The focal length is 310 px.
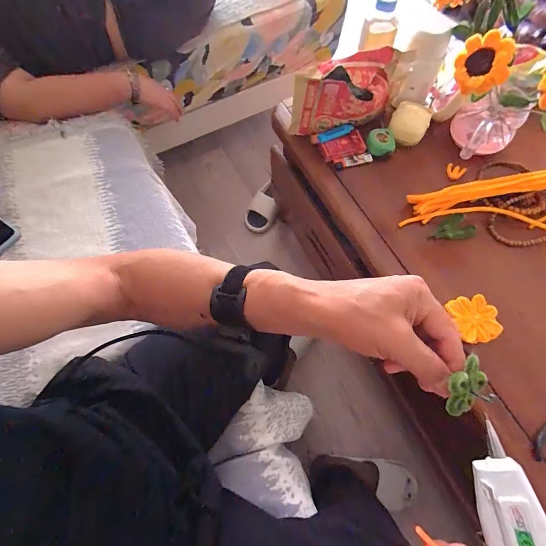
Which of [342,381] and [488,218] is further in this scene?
[342,381]

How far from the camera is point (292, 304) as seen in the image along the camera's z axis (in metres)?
0.27

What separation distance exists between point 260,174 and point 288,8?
582 mm

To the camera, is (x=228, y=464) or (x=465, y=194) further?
(x=465, y=194)

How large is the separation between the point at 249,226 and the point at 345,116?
548 millimetres

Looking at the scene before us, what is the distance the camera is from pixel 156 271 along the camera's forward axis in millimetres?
329

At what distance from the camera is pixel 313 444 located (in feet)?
3.00

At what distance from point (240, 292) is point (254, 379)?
29.8 centimetres

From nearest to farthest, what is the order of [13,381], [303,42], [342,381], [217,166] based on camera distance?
[13,381], [342,381], [303,42], [217,166]

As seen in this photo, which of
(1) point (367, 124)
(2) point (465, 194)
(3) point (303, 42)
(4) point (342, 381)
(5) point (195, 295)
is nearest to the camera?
(5) point (195, 295)

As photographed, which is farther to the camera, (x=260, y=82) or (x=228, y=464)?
(x=260, y=82)

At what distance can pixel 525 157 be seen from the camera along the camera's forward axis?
833mm

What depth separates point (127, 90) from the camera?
81.0 cm

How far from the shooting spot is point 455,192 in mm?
605

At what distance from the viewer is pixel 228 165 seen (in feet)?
4.60

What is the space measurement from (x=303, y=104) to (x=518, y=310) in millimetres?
703

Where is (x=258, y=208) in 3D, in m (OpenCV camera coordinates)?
(-0.053, -0.231, 1.124)

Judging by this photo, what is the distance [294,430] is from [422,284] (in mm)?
432

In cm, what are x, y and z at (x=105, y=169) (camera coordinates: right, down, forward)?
(-36.8, -22.7, 68.9)

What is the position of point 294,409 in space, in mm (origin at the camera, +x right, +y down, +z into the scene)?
(41, 257, 592)

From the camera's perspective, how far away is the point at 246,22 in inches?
39.50

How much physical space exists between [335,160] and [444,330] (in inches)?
20.43

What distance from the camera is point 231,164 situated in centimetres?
139.8
